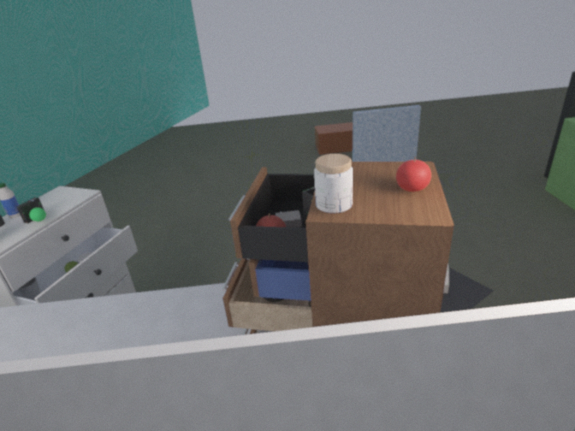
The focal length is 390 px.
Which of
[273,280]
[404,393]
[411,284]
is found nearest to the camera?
[404,393]

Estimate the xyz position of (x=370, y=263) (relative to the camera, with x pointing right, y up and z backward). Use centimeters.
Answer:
(16.1, -9.3, -76.2)

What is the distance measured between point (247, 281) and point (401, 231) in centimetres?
46.1

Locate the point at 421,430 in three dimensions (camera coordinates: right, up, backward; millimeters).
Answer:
(217, -348, -640)

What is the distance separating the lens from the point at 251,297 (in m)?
1.032

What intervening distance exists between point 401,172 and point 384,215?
0.361 feet

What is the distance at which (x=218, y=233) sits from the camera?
2908 millimetres

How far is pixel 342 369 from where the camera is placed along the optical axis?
0.551 metres

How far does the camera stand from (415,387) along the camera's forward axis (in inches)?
22.97

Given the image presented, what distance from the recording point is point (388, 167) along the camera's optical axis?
925 mm

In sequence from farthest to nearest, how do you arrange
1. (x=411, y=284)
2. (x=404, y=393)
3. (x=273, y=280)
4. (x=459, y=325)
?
(x=273, y=280) > (x=411, y=284) > (x=404, y=393) > (x=459, y=325)

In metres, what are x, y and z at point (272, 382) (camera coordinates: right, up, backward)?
(-0.021, -0.235, -0.554)

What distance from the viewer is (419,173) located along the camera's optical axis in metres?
0.770

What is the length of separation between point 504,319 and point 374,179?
424 mm

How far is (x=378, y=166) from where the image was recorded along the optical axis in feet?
3.064

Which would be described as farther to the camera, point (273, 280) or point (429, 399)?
point (273, 280)

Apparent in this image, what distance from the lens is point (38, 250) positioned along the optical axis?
153.6cm

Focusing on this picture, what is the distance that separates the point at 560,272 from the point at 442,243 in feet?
6.632

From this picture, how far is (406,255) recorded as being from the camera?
737 millimetres

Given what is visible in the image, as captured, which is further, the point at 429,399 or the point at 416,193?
the point at 416,193

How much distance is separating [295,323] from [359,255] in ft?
0.835

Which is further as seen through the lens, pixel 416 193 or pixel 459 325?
pixel 416 193

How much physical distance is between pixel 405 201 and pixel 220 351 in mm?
463
